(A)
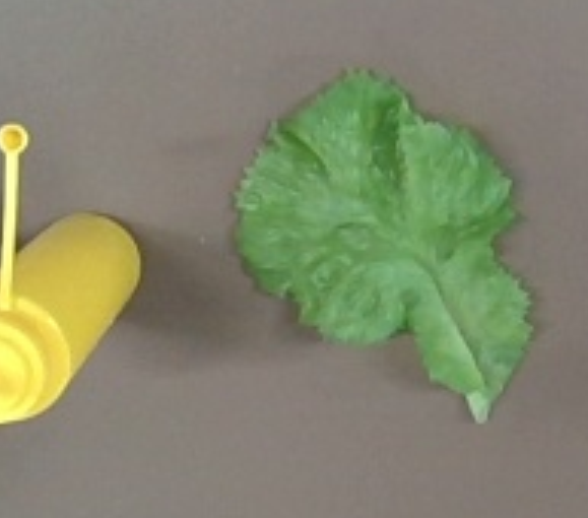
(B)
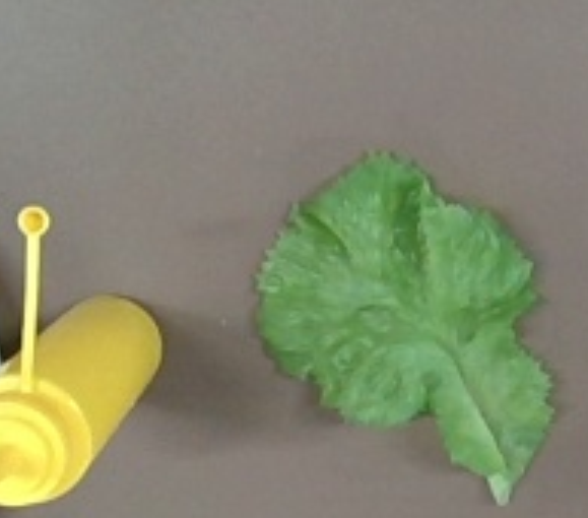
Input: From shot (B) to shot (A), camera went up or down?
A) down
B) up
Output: A) down
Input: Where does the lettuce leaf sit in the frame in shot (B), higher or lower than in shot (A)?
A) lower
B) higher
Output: A) lower
